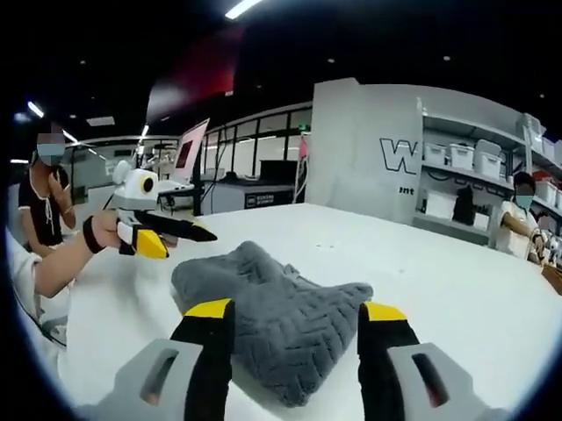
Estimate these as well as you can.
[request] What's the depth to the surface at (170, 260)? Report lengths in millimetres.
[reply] From the lens, the surface at (170, 260) is about 344 mm away.
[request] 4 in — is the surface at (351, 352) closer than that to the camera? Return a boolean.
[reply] False
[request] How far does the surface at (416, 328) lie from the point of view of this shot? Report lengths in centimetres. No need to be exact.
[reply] From the lens, the surface at (416, 328) is about 20 cm away.
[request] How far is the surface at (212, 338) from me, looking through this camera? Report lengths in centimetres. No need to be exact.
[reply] The distance between the lens and the surface at (212, 338) is 6 cm.
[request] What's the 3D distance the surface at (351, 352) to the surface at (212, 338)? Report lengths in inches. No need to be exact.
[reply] Between the surface at (351, 352) and the surface at (212, 338), the distance is 7 in.
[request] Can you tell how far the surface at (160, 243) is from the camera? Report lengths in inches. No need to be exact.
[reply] From the viewpoint of this photo, the surface at (160, 243) is 7 in away.
